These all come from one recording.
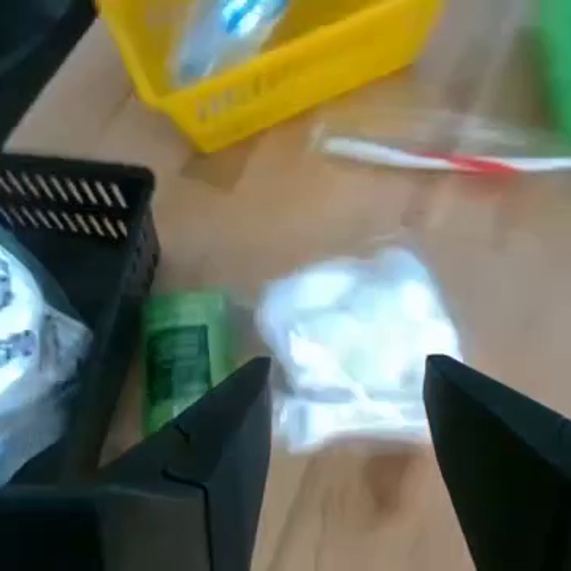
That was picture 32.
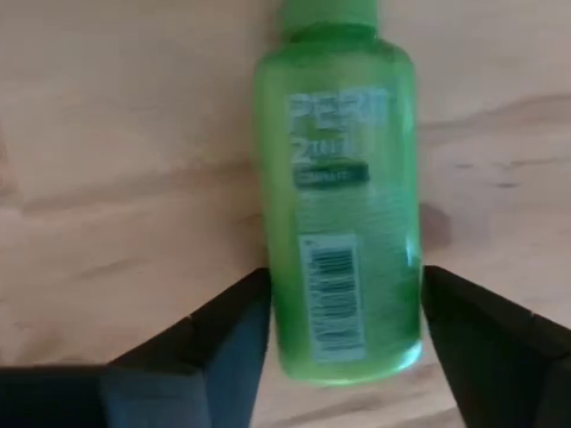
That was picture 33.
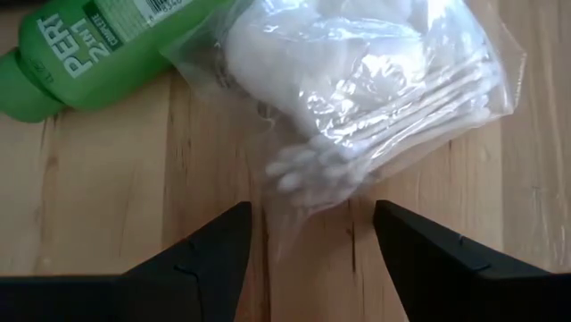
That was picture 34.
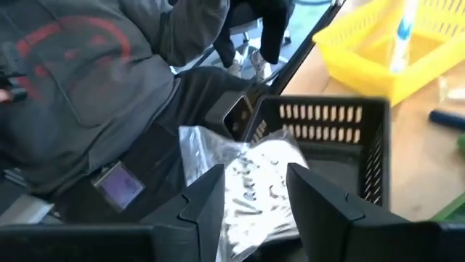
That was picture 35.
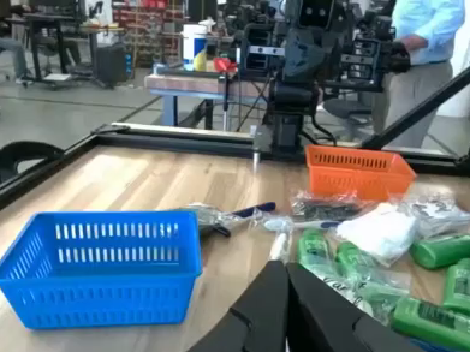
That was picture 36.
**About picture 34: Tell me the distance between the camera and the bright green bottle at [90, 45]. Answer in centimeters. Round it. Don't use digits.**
Nine centimetres

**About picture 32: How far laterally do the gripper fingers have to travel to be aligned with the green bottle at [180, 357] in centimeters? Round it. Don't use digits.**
Left by six centimetres

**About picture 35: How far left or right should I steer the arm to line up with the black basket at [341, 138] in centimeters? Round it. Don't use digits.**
Right by nine centimetres

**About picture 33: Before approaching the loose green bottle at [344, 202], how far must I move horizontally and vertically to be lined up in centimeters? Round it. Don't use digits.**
Left by zero centimetres, up by three centimetres

